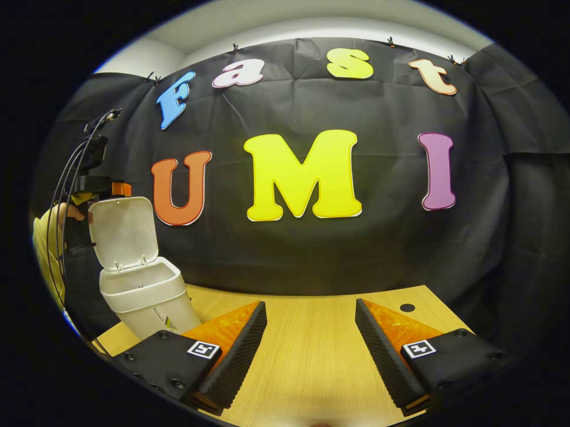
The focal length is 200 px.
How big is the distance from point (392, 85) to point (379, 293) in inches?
37.30

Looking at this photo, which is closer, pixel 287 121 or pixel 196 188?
pixel 287 121

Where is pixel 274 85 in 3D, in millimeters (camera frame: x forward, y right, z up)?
(592, -68, 571)

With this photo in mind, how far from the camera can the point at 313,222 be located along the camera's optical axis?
1.943 feet

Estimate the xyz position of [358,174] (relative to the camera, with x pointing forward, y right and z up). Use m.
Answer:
(0.548, 0.226, 0.142)

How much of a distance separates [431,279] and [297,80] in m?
1.064

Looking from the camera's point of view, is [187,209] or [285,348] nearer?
[285,348]

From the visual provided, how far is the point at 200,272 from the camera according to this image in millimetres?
711

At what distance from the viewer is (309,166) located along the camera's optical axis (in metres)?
0.574

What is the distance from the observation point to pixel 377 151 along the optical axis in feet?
1.740

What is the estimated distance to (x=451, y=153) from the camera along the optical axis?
0.462 meters

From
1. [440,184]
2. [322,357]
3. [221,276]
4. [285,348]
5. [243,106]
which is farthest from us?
[221,276]

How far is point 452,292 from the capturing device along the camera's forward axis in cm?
53.7

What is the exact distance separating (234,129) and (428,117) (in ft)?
2.394

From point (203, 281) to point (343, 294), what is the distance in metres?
0.583

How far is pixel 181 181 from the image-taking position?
68.3cm

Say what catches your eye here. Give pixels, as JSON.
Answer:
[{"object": "bin", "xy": [145, 296]}]

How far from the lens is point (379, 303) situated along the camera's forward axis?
54.3 centimetres
